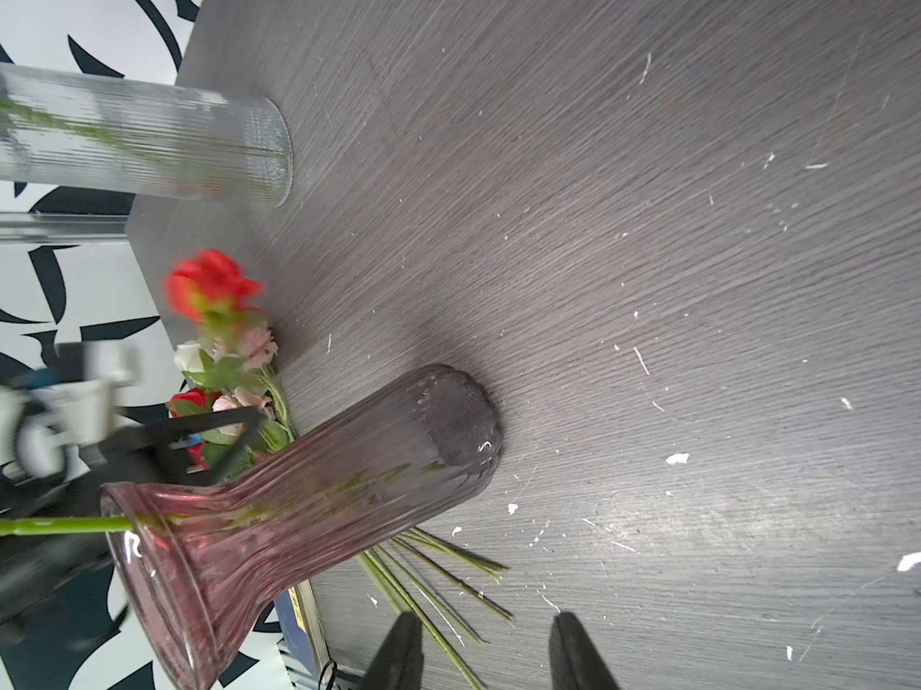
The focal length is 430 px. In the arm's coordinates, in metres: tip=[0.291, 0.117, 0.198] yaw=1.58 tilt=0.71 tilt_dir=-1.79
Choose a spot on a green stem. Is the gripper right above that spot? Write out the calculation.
Green stem: pixel (113, 525)
Where the gripper would land: (706, 398)
Error right in the picture ≈ -0.155 m
Error up in the picture ≈ -0.022 m
Picture right, in the arm's axes = (cos(yaw), sin(yaw)) = (cos(1.58), sin(1.58)) = (-0.009, 1.000)
Picture up, in the arm's axes = (-sin(yaw), cos(yaw)) = (-1.000, -0.009)
Move = error right * picture right + error up * picture up = -0.155 * (-0.009, 1.000) + (-0.022) * (-1.000, -0.009) = (0.023, -0.155) m
Target = tip + move = (0.291, 0.117) + (0.023, -0.155) = (0.314, -0.038) m
Length of the move = sqrt(0.023^2 + (-0.155)^2) = 0.157 m
Lined up (within 0.02 m)? 0.157 >= 0.02, so no
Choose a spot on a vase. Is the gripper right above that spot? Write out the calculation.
Vase: pixel (219, 547)
Where the gripper would land: (706, 398)
Error right in the picture ≈ -0.133 m
Error up in the picture ≈ -0.037 m
Picture right, in the arm's axes = (cos(yaw), sin(yaw)) = (cos(1.58), sin(1.58)) = (-0.009, 1.000)
Picture up, in the arm's axes = (-sin(yaw), cos(yaw)) = (-1.000, -0.009)
Move = error right * picture right + error up * picture up = -0.133 * (-0.009, 1.000) + (-0.037) * (-1.000, -0.009) = (0.038, -0.133) m
Target = tip + move = (0.291, 0.117) + (0.038, -0.133) = (0.329, -0.016) m
Length of the move = sqrt(0.038^2 + (-0.133)^2) = 0.138 m
Lined up (within 0.02 m)? 0.138 >= 0.02, so no
